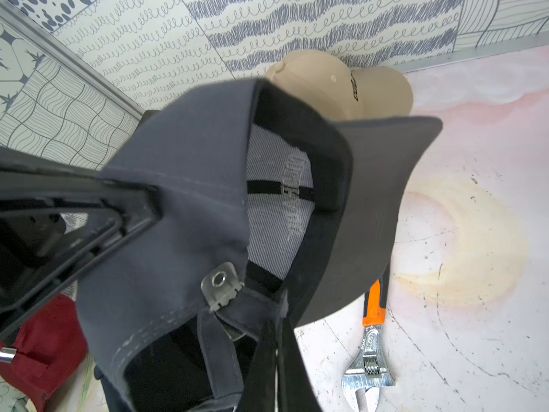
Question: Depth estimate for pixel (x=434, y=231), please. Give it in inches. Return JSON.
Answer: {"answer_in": 11.4}

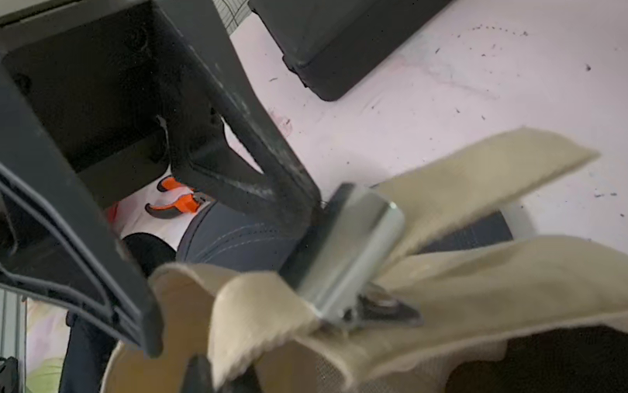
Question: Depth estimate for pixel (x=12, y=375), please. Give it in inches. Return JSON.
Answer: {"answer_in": 24.4}

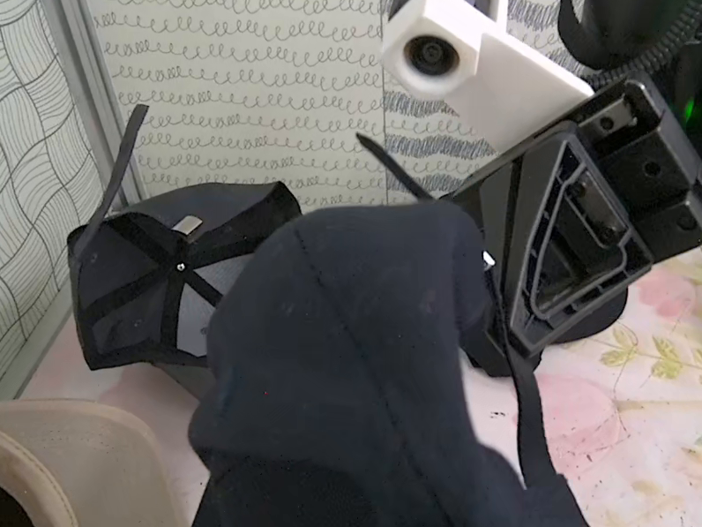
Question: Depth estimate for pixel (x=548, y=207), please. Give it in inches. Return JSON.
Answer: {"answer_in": 8.5}

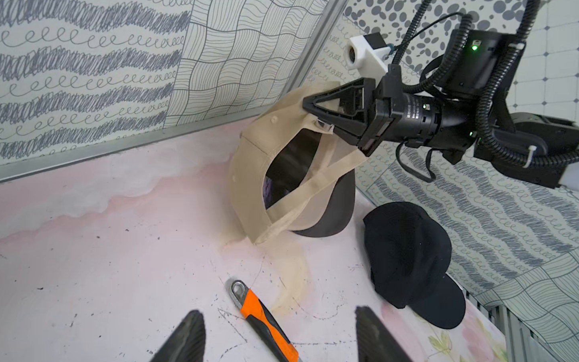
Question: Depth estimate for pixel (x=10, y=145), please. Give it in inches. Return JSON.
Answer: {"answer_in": 12.3}

